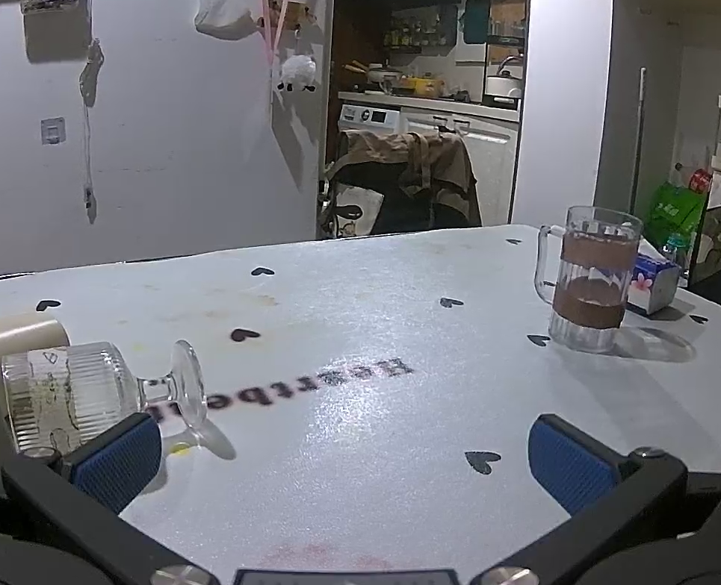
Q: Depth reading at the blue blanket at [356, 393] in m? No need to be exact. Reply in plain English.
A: I'd need a view that shows the blue blanket, and this one doesn't.
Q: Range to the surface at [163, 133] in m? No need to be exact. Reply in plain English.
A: Its depth is about 1.2 m.
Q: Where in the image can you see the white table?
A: [347, 342]
